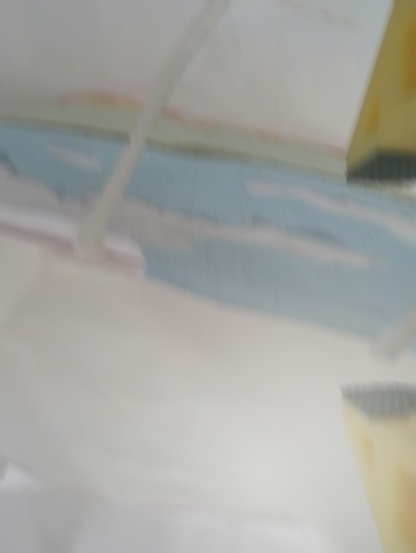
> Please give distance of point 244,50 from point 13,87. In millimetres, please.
160
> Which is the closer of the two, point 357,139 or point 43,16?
point 357,139
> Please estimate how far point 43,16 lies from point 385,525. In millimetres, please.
348
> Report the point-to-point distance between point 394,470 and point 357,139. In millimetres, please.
54
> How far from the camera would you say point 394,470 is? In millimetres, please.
71
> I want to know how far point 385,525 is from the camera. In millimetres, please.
72
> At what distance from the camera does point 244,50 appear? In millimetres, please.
323
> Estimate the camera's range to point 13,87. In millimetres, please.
335
